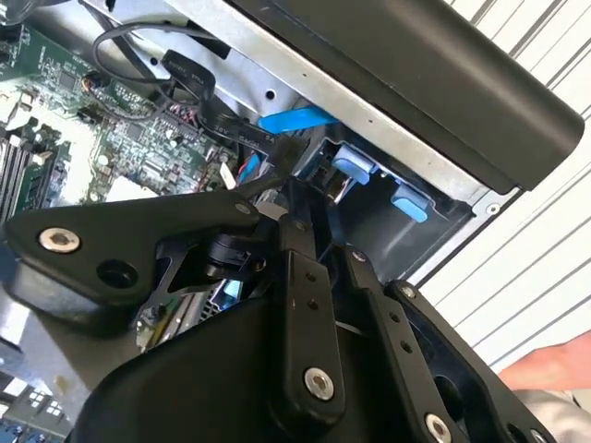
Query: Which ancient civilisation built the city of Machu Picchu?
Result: Machu Picchu was built by the Inca.
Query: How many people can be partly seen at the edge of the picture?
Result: One person
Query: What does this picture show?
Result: A black robotic gripper is reaching into an open computer case with a green circuit board, cables and blue plastic tabs inside.
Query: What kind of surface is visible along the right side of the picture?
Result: It is a white surface with dark parallel lines or grooves.
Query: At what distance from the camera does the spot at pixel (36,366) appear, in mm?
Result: 65 millimetres or so.
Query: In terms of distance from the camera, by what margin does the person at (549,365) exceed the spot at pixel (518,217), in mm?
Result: Approximately 203 millimetres.
